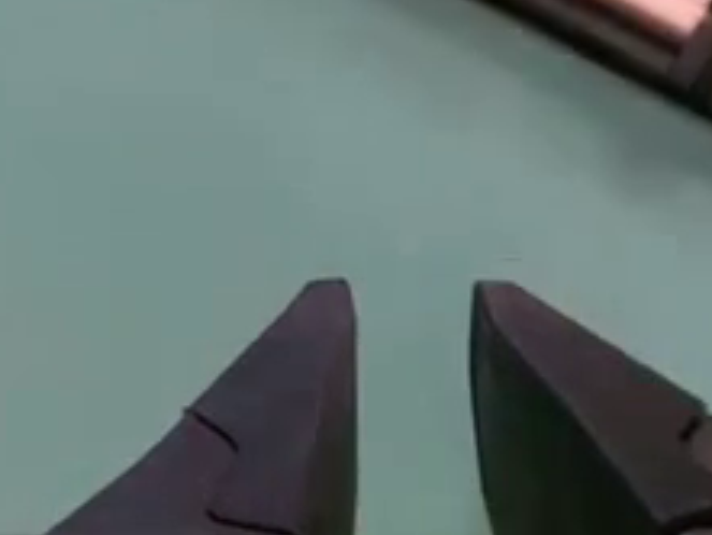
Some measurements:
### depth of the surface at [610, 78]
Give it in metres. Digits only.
0.365

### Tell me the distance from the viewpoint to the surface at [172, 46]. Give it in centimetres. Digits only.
35.8

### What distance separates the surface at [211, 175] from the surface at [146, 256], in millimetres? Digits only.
34

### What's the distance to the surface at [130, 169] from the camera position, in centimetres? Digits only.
34.6

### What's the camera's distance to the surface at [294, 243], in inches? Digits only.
13.5

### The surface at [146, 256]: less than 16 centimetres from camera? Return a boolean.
false

